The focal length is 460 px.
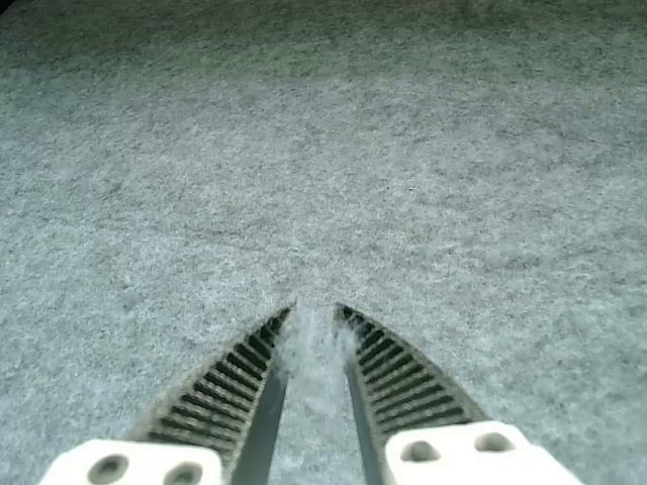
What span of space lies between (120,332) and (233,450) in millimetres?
158

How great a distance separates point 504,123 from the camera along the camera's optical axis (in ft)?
0.841

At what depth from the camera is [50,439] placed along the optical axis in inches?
7.60

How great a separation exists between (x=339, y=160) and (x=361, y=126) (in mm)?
29

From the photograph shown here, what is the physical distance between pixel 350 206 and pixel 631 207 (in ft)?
0.431

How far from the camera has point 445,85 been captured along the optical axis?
284 millimetres

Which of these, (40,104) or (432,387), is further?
(40,104)

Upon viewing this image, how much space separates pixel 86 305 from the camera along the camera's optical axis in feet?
0.758

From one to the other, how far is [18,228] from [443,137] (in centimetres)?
25.5

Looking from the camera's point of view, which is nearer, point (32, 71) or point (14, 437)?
point (14, 437)

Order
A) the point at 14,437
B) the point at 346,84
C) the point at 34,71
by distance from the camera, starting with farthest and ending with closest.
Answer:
the point at 34,71
the point at 346,84
the point at 14,437

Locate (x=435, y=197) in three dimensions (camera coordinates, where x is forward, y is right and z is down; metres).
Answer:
(0.234, 0.058, -0.022)

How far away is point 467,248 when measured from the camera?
0.214 m

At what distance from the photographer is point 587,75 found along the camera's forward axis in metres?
0.268

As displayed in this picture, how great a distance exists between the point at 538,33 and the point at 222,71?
21.6 cm

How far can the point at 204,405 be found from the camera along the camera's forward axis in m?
0.094

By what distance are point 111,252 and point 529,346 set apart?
0.212 metres

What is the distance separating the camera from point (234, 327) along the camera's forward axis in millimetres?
210

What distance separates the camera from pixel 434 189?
237mm

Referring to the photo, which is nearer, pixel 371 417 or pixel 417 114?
pixel 371 417

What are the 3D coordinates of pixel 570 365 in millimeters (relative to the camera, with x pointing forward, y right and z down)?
(177, 96, 48)

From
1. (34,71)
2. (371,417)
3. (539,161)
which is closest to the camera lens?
(371,417)

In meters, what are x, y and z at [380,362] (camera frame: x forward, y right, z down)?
(0.107, 0.014, 0.028)
